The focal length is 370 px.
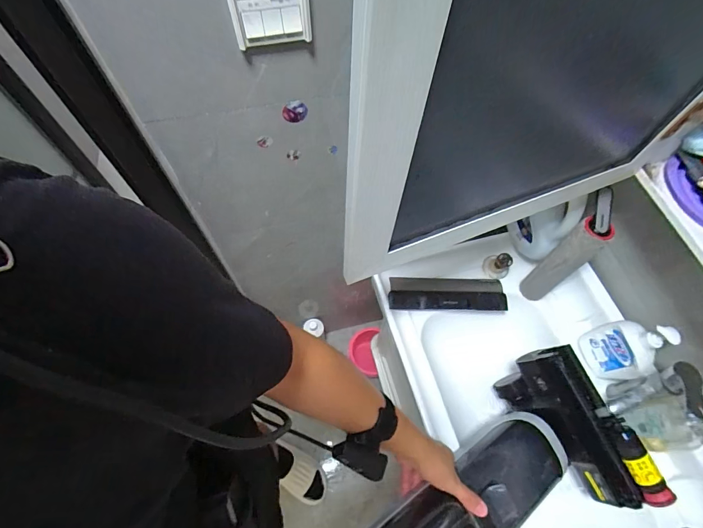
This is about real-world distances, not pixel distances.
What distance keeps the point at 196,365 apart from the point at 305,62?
38.4 cm

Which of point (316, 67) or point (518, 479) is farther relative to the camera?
point (518, 479)

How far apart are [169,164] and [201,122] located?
0.091 m

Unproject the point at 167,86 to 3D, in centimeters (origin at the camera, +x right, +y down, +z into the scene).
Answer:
(-22.9, -22.1, 45.5)

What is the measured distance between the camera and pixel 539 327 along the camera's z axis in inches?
33.89

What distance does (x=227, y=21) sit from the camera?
0.398 m

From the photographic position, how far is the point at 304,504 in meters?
1.259

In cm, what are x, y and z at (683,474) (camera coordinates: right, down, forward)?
(60.8, 38.6, 67.2)

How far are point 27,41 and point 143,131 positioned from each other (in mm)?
141

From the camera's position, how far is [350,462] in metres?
0.470

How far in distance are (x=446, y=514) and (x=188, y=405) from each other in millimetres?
440

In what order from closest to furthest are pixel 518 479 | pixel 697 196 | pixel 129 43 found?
1. pixel 129 43
2. pixel 697 196
3. pixel 518 479

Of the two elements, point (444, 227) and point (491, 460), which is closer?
point (444, 227)

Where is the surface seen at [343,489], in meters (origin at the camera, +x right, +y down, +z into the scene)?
(-0.028, 0.781, 1.269)

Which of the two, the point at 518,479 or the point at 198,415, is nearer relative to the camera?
the point at 198,415

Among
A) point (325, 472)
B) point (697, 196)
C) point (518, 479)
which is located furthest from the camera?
point (325, 472)

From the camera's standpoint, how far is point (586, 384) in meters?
0.663

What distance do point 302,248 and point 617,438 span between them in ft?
2.311

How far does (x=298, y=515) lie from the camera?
1.246m

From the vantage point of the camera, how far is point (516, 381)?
76.4cm

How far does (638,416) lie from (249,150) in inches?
33.04

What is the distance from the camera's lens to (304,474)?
1253mm

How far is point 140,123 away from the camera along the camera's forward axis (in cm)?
48.0
